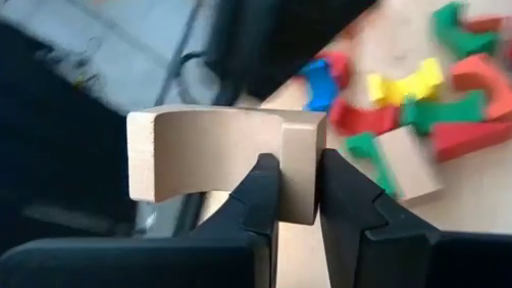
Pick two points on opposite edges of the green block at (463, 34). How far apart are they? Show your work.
Real span: about 6.2 cm
Opposite edges: (437, 10), (484, 52)
Apparent span = sqrt((484 - 437)^2 + (52 - 10)^2) = 63 px
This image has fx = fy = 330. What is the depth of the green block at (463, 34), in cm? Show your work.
Depth = focal length * real span / apparent span = 330 * 6.2 / 63 = 32.5 cm
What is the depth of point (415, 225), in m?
0.06
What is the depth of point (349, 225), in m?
0.07
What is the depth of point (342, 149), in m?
0.34
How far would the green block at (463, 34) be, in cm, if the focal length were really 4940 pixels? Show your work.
Depth = focal length * real span / apparent span = 4940 * 6.2 / 63 = 486.2 cm
